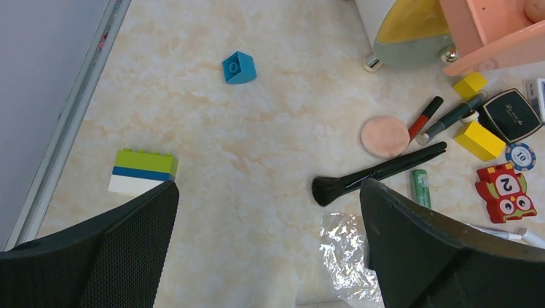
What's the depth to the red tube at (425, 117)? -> 41.7 cm.
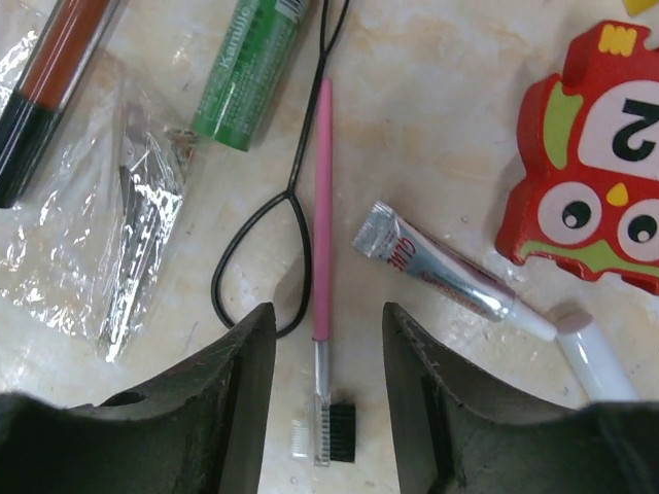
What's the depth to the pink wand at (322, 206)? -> 14.7 cm.
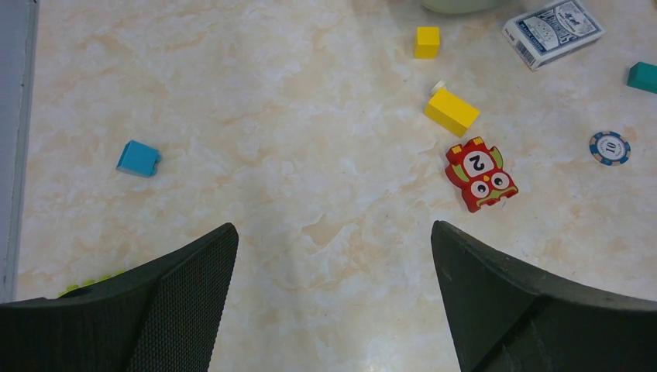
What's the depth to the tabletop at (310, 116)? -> 38.7 cm.
